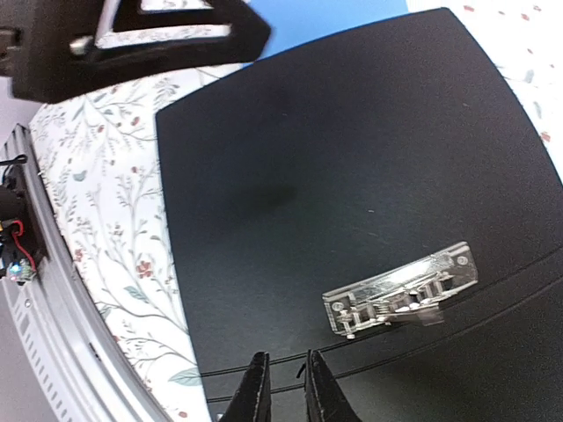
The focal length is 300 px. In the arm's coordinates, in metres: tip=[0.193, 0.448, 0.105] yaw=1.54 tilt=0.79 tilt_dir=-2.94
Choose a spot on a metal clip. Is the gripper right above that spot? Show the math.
Metal clip: at (400, 299)
Spot straight below the gripper: (320, 336)
Offset right in the picture: about 0.051 m
Offset up in the picture: about 0.020 m
Picture right, in the arm's axes = (cos(yaw), sin(yaw)) = (cos(1.54), sin(1.54)) = (0.031, 1.000)
Picture up, in the arm's axes = (-sin(yaw), cos(yaw)) = (-1.000, 0.031)
Move = offset right * picture right + offset up * picture up = 0.051 * (0.031, 1.000) + 0.020 * (-1.000, 0.031) = (-0.018, 0.052) m
Target = tip + move = (0.193, 0.448) + (-0.018, 0.052) = (0.175, 0.500) m
Distance to move = sqrt((-0.018)^2 + 0.052^2) = 0.055 m
Lined up (within 0.02 m)? 0.055 >= 0.02, so no
